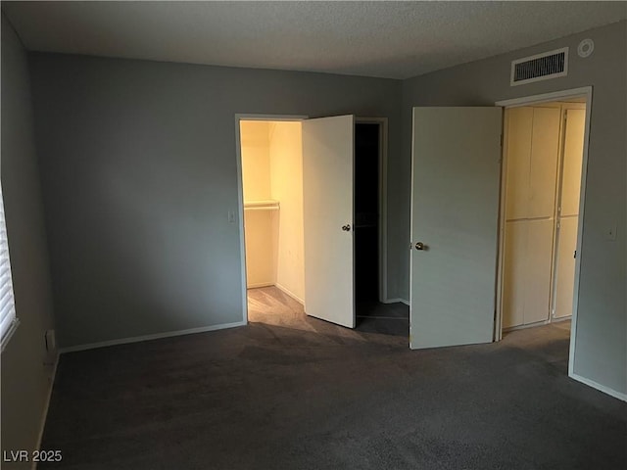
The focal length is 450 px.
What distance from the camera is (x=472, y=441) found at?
251cm

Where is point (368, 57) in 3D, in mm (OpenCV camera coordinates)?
(460, -1477, 3744)

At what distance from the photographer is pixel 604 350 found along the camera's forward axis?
3.02 metres

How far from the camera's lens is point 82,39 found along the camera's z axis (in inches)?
122

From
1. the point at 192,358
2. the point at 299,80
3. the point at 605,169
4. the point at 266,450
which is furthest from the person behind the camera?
the point at 299,80

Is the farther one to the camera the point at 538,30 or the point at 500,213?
the point at 500,213

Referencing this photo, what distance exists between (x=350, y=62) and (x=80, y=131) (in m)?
2.30

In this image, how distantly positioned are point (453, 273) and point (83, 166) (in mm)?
3144

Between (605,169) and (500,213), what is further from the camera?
(500,213)

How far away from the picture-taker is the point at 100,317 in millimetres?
3834

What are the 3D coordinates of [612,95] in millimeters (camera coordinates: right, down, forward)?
(1888, -880, 2844)

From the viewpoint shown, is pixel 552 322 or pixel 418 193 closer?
pixel 418 193

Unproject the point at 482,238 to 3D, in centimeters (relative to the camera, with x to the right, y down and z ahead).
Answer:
(140, 3, 372)

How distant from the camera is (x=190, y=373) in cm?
335

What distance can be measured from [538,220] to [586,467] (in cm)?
233

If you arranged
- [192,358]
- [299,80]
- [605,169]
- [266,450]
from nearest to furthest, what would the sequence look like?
[266,450]
[605,169]
[192,358]
[299,80]

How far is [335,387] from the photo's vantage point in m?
3.12

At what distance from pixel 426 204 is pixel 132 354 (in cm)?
270

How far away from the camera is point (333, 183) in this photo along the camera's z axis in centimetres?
418

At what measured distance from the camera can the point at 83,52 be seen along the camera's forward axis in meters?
3.43

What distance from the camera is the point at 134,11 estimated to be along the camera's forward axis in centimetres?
252

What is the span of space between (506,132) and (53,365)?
3.95 meters

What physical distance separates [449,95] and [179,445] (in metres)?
3.60
